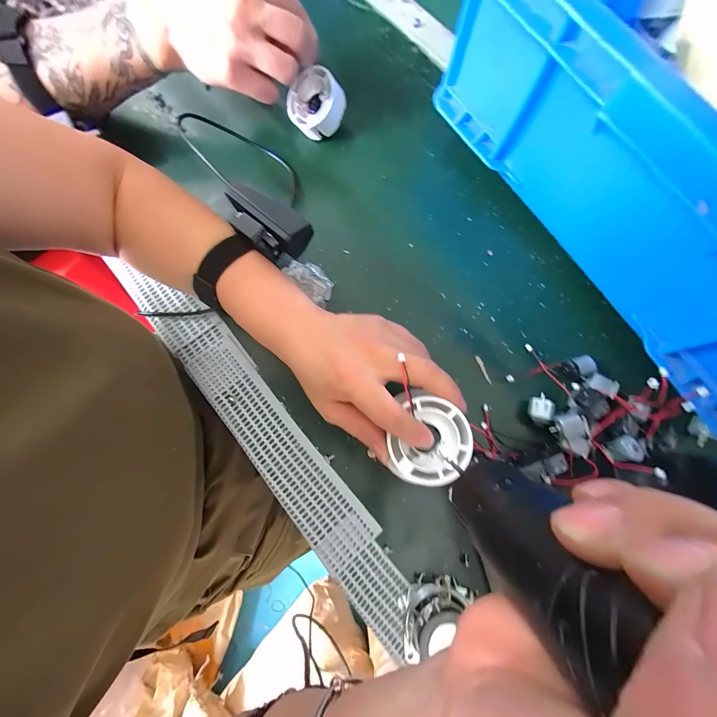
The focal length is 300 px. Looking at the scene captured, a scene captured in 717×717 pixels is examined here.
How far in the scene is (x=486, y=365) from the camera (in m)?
0.288

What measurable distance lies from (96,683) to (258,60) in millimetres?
417

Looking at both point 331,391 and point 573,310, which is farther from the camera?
point 573,310

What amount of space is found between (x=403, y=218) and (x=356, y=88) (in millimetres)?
186

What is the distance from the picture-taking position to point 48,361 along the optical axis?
15.1 centimetres

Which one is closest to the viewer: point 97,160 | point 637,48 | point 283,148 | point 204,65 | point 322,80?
point 637,48

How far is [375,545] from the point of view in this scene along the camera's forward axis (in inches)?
10.18

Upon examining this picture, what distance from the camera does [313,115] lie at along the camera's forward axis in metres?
0.313

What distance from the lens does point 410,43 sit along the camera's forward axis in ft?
1.155

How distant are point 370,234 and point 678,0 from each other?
0.336m

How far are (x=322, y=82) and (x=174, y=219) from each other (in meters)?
0.204

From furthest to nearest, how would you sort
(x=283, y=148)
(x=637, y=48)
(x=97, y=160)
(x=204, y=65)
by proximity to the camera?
(x=283, y=148)
(x=204, y=65)
(x=97, y=160)
(x=637, y=48)

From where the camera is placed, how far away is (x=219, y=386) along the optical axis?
11.13 inches

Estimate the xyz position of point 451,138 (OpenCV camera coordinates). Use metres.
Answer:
(0.093, -0.220, 0.304)

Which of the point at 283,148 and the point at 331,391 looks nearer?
the point at 331,391

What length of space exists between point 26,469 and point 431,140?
40.3 centimetres

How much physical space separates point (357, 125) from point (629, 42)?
239mm

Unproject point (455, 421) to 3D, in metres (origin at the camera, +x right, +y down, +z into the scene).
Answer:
(0.063, 0.040, 0.197)

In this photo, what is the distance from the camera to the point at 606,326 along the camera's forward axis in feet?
0.934

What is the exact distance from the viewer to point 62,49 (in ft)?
0.839

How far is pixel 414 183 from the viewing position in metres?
0.325

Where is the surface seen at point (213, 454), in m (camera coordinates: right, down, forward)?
(-0.145, 0.096, 0.305)

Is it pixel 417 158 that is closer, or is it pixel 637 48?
pixel 637 48
